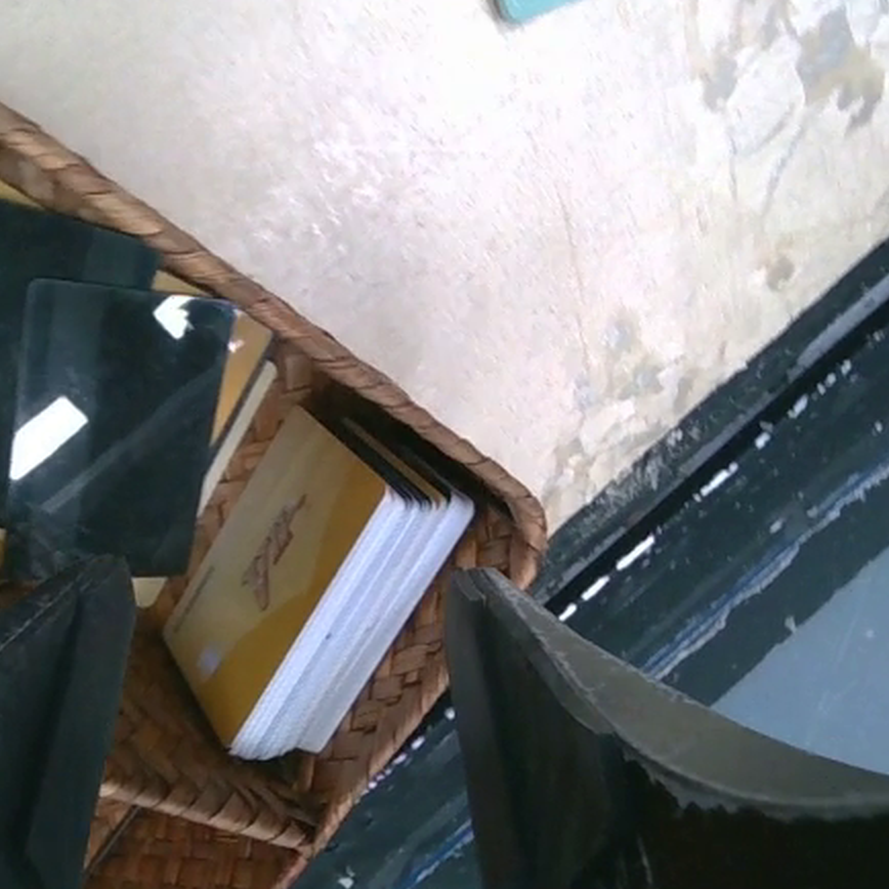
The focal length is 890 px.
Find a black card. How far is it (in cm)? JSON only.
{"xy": [123, 355], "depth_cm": 23.8}
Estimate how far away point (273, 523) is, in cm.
25.5
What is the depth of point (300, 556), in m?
0.241
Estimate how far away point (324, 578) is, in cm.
23.1
